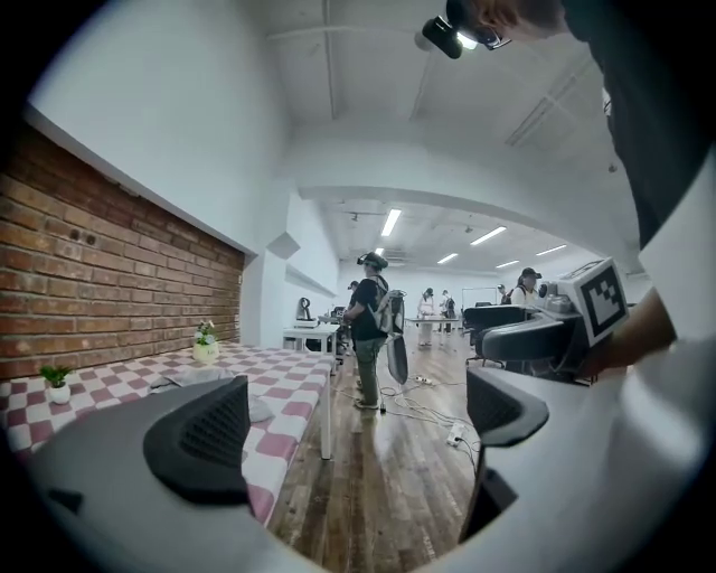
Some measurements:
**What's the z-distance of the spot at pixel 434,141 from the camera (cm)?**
146.3 centimetres

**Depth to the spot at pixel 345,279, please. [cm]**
534.2 centimetres

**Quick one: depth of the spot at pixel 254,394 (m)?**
0.417 metres

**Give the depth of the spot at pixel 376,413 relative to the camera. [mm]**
1426 millimetres

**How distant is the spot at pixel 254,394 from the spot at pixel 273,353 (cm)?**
48.2 centimetres

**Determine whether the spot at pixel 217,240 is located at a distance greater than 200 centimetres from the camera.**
no

